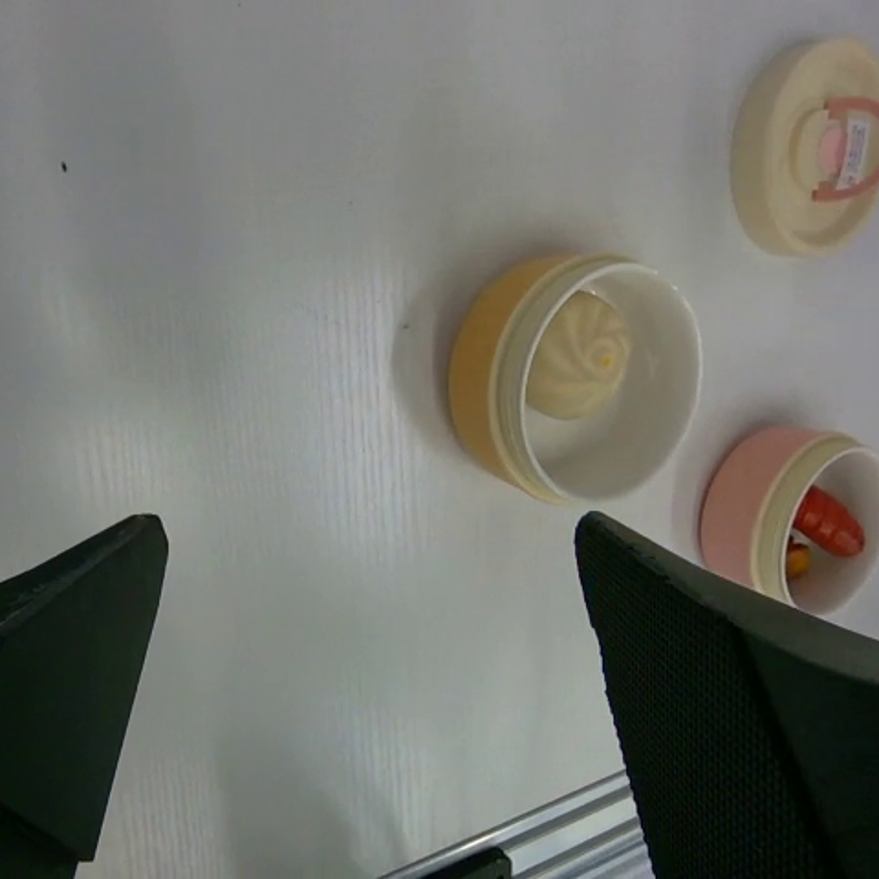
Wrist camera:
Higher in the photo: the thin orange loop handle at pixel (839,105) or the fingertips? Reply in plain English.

In the photo, the thin orange loop handle at pixel (839,105) appears higher than the fingertips.

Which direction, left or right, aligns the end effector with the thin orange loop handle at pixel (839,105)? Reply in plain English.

It's right for the thin orange loop handle at pixel (839,105).

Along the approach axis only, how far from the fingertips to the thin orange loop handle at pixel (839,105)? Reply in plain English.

318 millimeters in the pointing direction.

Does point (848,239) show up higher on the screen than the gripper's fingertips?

Yes.

